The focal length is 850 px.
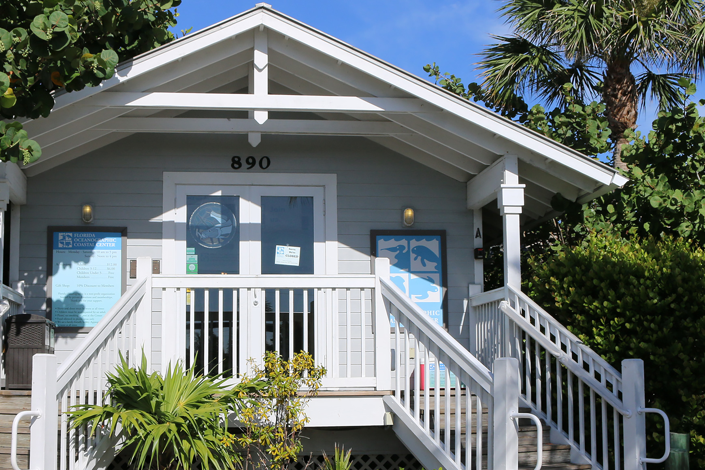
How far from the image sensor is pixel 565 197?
9.14 meters

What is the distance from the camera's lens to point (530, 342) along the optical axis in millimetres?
7969

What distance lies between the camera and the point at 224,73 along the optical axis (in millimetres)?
8783

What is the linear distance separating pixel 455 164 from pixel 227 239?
251 cm

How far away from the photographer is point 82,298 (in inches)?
332

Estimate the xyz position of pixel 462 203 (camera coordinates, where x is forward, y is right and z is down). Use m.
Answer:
(9.33, 1.17, -0.34)

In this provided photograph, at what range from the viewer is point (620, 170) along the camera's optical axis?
9.03 meters

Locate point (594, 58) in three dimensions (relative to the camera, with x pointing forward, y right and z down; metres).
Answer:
(13.44, 3.66, -2.68)

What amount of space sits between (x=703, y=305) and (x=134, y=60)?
17.3 ft

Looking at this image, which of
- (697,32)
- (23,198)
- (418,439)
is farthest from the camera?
(697,32)

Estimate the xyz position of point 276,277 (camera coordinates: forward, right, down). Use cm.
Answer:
(727, -66, 37)

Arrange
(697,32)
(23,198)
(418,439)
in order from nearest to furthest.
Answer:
(418,439) → (23,198) → (697,32)

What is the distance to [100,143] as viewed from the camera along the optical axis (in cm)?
859

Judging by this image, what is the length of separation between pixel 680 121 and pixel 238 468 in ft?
20.4

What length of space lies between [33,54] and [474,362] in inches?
163

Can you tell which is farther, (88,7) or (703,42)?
(703,42)

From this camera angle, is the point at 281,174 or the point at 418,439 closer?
the point at 418,439

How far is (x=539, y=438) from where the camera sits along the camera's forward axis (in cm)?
573

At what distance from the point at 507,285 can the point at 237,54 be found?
3.46 meters

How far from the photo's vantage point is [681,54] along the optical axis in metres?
13.0

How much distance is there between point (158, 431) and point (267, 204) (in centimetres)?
367

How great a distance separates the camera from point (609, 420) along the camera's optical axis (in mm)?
7728
